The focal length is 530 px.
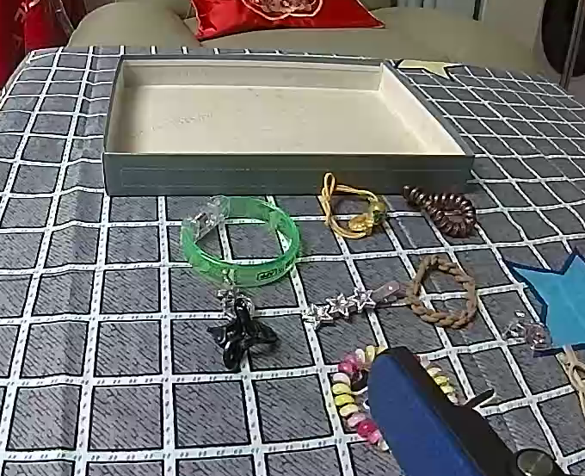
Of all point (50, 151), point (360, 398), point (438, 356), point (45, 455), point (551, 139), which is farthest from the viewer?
point (551, 139)

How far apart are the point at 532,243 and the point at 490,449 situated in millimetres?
348

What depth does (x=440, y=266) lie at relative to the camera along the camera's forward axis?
13.67 inches

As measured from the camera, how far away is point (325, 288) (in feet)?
1.047

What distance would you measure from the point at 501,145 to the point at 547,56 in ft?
4.991

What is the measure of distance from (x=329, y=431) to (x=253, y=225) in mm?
162

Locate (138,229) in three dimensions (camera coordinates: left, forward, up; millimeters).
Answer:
(101, 338, 5)

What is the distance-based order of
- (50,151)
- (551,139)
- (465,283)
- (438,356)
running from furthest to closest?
(551,139) > (50,151) > (465,283) > (438,356)

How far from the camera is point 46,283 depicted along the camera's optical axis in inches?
11.29

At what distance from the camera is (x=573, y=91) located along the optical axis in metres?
2.036

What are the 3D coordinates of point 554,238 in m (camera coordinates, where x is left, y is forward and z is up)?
(-0.217, 0.397, -0.005)

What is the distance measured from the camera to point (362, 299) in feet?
1.002

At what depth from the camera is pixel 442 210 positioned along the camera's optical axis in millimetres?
395

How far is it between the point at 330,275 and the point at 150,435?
0.151m

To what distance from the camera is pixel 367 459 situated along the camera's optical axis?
0.762 ft

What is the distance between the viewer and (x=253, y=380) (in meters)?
0.260

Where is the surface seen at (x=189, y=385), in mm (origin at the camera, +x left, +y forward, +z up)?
(48, 250, -72)

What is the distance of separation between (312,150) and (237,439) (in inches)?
10.85

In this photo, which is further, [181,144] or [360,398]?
[181,144]

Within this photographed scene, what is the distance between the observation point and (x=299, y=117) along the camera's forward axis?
19.55 inches

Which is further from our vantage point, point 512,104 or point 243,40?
point 243,40

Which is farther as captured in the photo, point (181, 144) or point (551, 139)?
point (551, 139)

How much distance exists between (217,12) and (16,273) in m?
0.894
